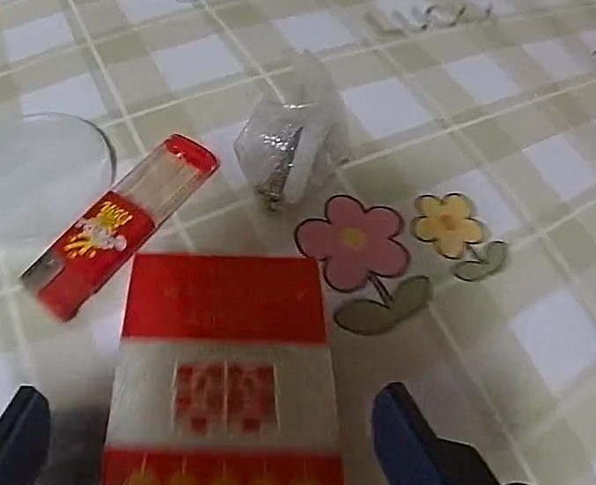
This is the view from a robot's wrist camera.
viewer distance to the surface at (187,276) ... 149 millimetres
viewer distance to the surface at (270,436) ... 122 millimetres
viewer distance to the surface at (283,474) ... 117 millimetres
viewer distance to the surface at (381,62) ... 256 millimetres
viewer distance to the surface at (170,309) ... 141 millimetres
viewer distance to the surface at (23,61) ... 234 millimetres
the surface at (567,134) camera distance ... 247 millimetres
